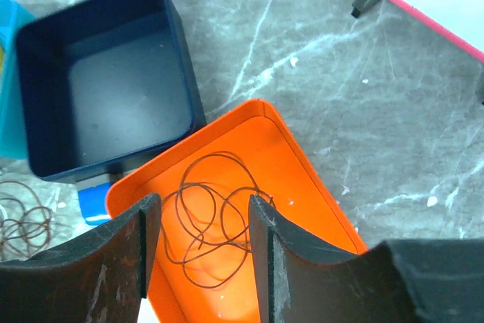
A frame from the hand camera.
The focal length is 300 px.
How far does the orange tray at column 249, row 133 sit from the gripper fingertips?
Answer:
186 mm
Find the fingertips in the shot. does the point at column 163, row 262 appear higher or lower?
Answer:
lower
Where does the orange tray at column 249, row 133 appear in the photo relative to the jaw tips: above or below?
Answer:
above
